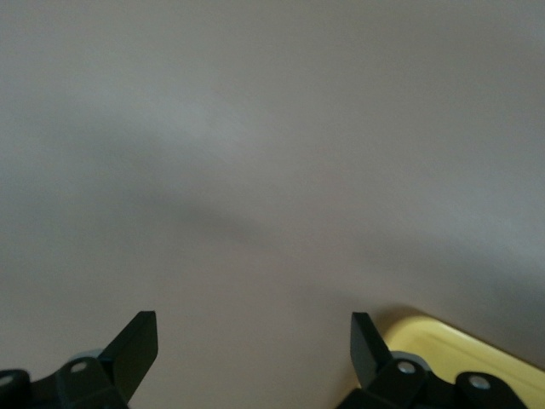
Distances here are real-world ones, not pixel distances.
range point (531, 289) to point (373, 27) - 296 mm
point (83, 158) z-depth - 397 mm
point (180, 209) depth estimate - 376 mm
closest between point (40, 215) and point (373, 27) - point (373, 27)
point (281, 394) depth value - 365 mm
